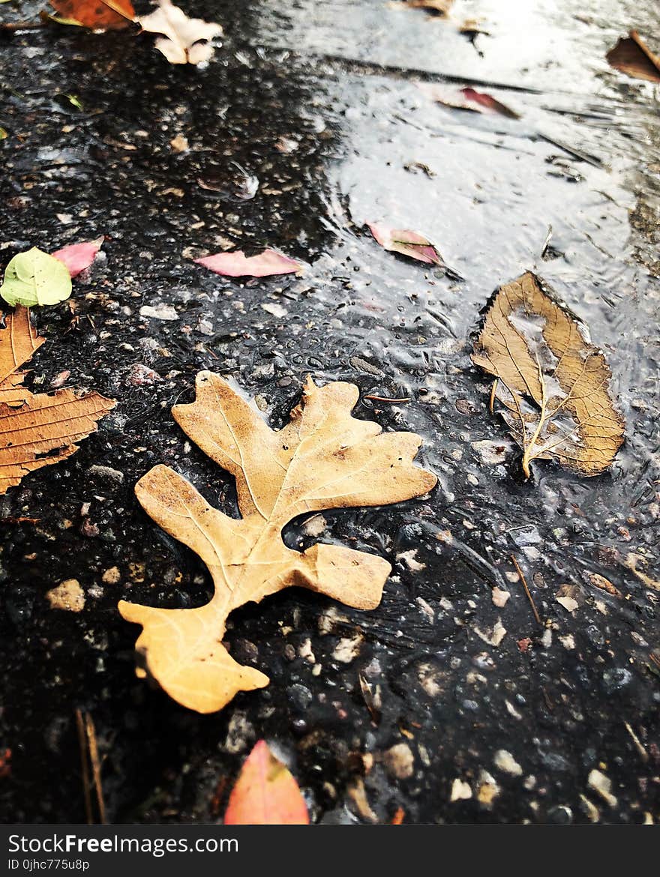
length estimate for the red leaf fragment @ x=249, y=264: 1.6 inches.
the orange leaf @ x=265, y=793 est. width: 0.8 inches.
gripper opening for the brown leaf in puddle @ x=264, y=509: 3.1 inches.
